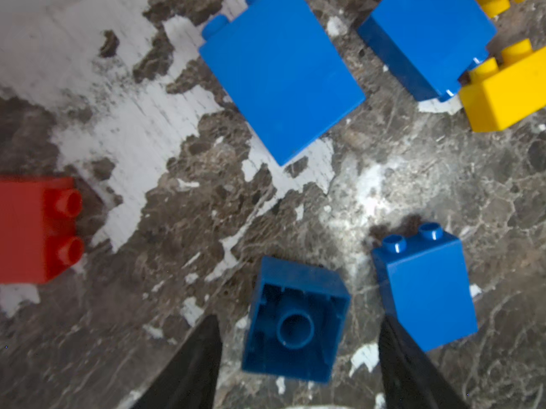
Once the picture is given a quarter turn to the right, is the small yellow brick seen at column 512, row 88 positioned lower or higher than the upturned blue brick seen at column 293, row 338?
Lower.
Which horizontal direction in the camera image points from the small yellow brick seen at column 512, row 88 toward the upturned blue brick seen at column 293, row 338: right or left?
Left.
